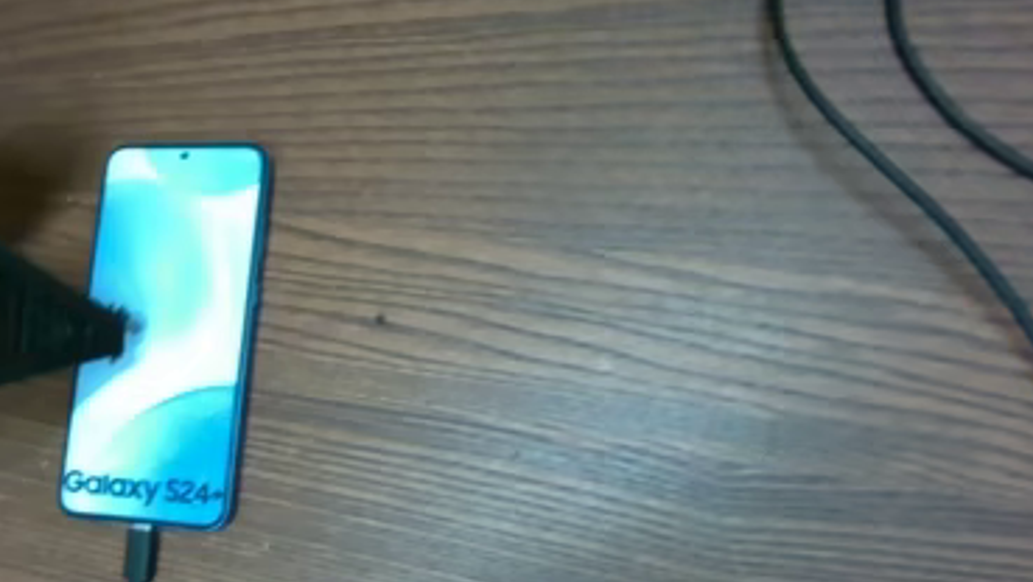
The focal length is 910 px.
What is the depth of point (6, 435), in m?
0.39
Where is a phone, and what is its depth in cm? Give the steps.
Position in the image: (155, 437)
Opposite edges: (144, 522), (187, 147)
Span in pixels = √((187 - 144)² + (522 - 147)²) = 377 px
Real span ≈ 15.6 cm
Depth = focal length · real span / span in pixels = 910 · 15.6 / 377 = 37.7 cm
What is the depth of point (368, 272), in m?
0.37
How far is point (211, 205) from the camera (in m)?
0.38
